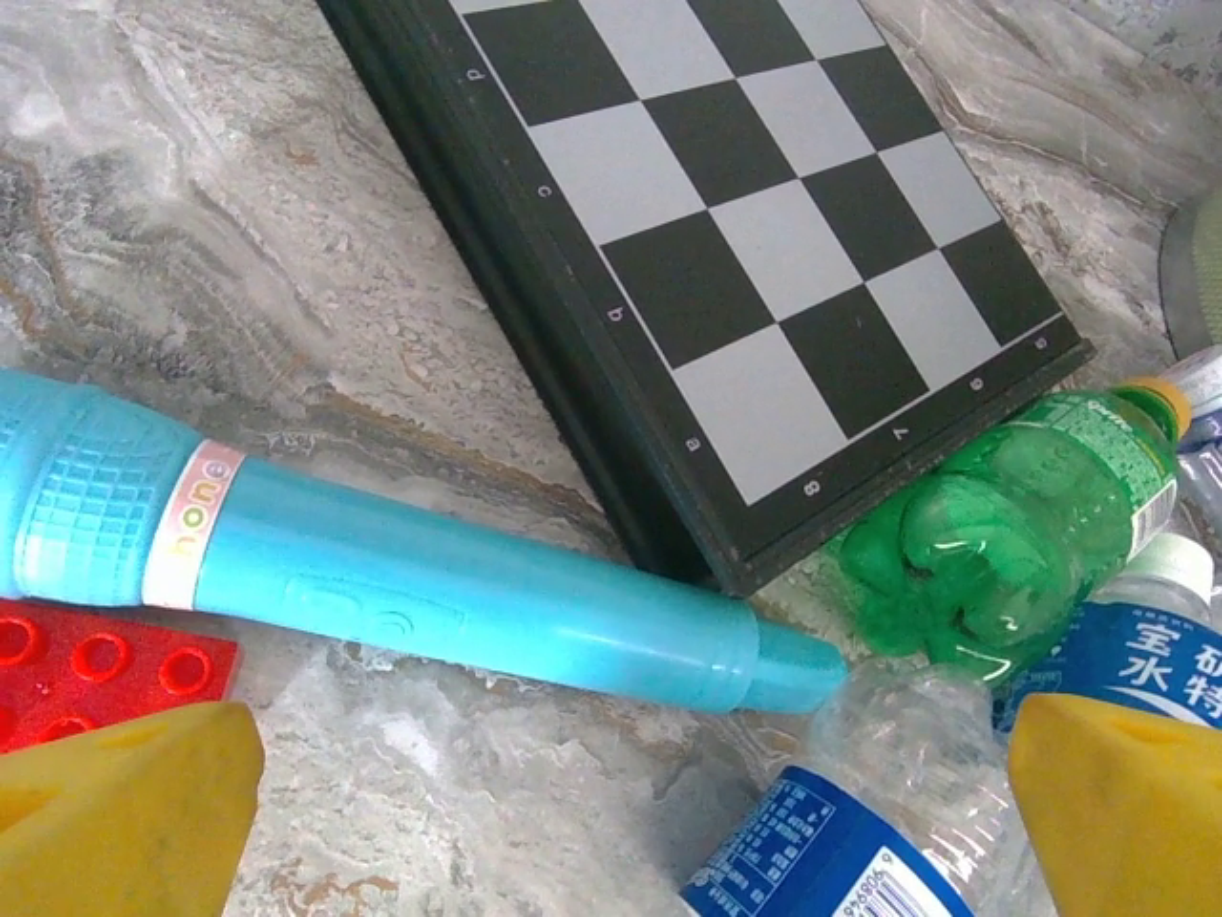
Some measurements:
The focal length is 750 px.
Is the x-value of the matt printed label at (x=188, y=520) larger than that of the green bottle at (x=969, y=572) in the image?

no

If the green bottle at (x=969, y=572) tows the matt printed label at (x=188, y=520) behind it, which way is the pair heading in the image, left or right?

right

